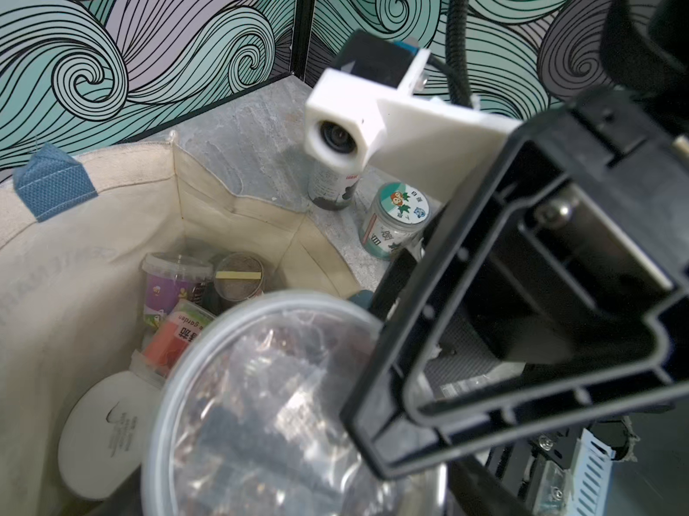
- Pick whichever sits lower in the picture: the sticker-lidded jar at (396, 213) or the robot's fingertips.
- The robot's fingertips are lower in the picture.
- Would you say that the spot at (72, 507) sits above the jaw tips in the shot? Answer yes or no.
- No.
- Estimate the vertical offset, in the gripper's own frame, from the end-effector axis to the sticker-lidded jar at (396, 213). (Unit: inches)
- It's 1.5 in down in the gripper's frame.
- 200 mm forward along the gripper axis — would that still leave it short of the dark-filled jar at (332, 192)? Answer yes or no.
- Yes
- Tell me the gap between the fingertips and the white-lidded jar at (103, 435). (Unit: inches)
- It measures 9.0 in.
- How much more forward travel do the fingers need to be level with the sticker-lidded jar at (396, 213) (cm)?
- The sticker-lidded jar at (396, 213) is 34.8 cm ahead.
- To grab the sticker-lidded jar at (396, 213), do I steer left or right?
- Right, that's it.
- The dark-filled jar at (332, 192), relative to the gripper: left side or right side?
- The dark-filled jar at (332, 192)? right.
